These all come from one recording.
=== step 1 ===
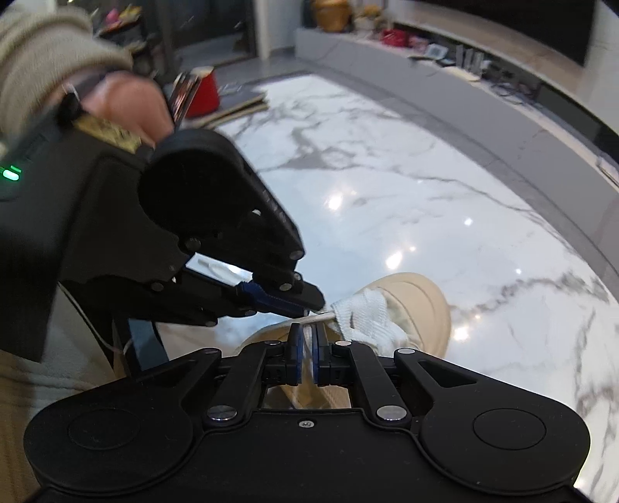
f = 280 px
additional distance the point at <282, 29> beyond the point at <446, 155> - 158 cm
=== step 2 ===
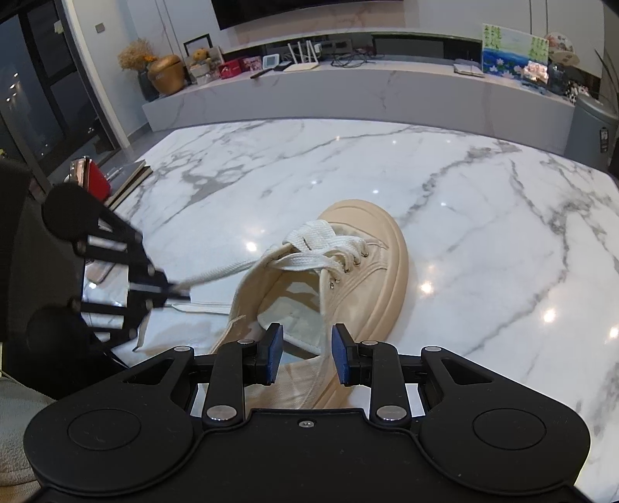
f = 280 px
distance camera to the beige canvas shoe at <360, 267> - 22 cm
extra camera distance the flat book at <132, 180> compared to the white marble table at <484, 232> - 26 cm
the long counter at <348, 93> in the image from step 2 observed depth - 136 cm
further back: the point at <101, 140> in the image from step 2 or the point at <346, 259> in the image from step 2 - the point at <101, 140> in the image from step 2
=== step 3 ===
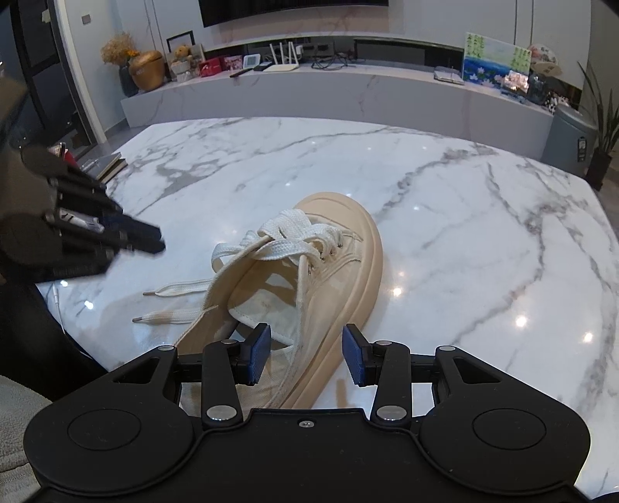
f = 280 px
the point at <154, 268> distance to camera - 32 cm
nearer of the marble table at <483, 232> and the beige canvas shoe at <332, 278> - the beige canvas shoe
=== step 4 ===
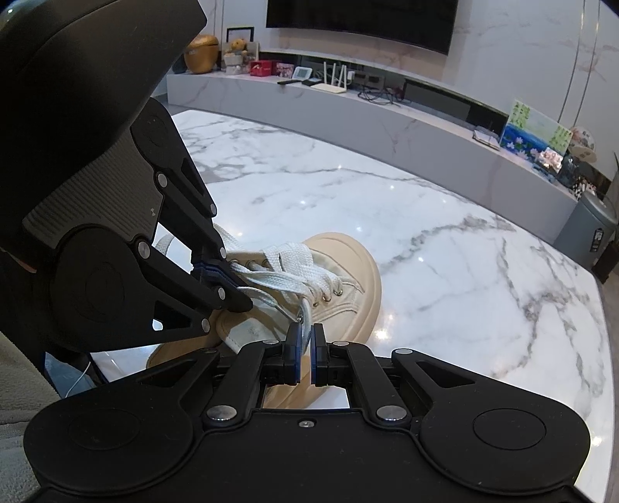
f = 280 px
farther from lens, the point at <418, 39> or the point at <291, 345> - the point at <418, 39>
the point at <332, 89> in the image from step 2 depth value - 138 cm
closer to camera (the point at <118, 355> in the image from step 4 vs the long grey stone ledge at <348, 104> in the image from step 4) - the point at <118, 355> in the image from step 4
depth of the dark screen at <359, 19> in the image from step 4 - 117 cm
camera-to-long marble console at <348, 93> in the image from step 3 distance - 133 cm
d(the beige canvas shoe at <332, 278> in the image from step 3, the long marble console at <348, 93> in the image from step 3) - 145 cm
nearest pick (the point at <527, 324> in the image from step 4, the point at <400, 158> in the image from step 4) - the point at <527, 324> in the image from step 4
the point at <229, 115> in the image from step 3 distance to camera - 169 cm
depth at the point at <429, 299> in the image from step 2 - 26 cm
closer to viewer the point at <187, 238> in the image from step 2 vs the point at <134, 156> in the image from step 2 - the point at <187, 238> in the image from step 2
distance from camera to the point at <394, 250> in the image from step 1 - 34 cm
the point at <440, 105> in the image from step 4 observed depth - 138 cm
